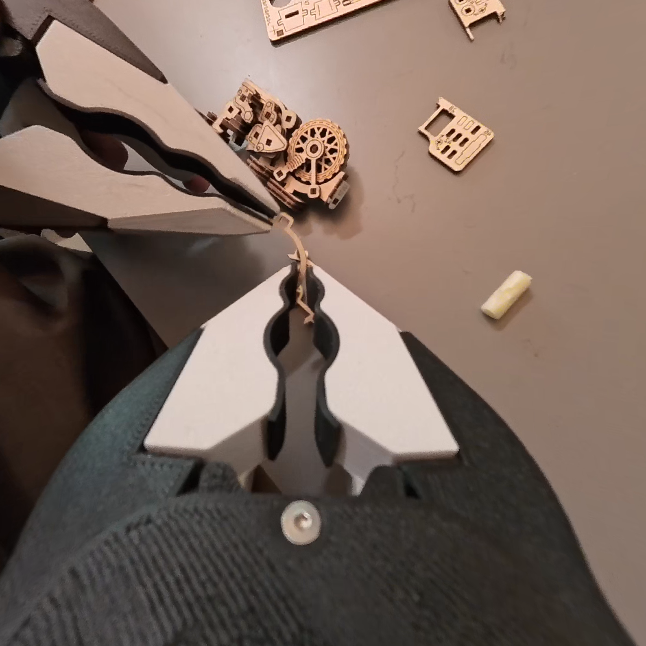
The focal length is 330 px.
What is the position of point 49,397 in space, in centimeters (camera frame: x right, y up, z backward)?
(-15.2, -4.1, -17.5)

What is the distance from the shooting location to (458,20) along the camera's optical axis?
0.185 m

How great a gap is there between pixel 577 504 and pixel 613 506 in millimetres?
14

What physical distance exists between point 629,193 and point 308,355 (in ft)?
0.597

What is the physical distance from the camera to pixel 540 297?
0.172 metres

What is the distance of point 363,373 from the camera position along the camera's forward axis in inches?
3.26

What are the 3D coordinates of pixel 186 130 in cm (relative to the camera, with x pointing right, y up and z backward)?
(-5.4, 7.6, -11.9)

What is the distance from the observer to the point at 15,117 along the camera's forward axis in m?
0.110

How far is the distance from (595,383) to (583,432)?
24 millimetres

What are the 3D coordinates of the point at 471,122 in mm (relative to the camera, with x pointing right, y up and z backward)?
(81, 111, -178)

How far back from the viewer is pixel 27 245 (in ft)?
0.744

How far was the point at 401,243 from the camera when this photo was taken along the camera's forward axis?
7.22 inches

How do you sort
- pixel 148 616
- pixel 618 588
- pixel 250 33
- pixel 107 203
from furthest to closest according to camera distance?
pixel 250 33 → pixel 618 588 → pixel 107 203 → pixel 148 616

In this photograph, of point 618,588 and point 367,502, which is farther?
point 618,588

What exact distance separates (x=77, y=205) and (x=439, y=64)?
20.6cm

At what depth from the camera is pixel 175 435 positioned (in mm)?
66

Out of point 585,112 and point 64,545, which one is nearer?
point 64,545

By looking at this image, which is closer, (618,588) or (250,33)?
(618,588)

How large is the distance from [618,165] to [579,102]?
1.56 inches

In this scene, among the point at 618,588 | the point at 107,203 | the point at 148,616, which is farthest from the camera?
the point at 618,588

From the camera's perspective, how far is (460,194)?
0.180m

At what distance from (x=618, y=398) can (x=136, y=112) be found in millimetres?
242

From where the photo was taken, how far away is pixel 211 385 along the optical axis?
7.7 cm
